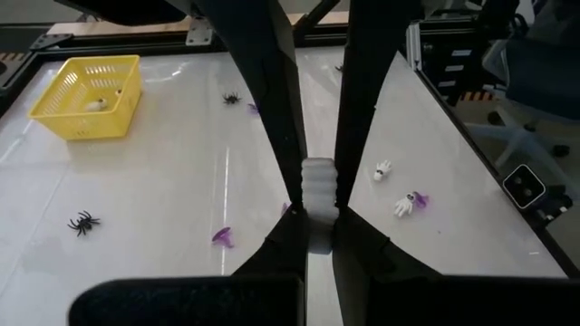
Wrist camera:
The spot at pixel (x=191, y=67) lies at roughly 0.564 m from the camera.
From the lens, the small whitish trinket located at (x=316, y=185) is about 0.098 m away.
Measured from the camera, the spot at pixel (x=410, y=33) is 0.588 m away.
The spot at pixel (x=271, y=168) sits 0.403 m from the camera.
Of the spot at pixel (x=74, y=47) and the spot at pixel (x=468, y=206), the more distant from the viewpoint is the spot at pixel (x=74, y=47).
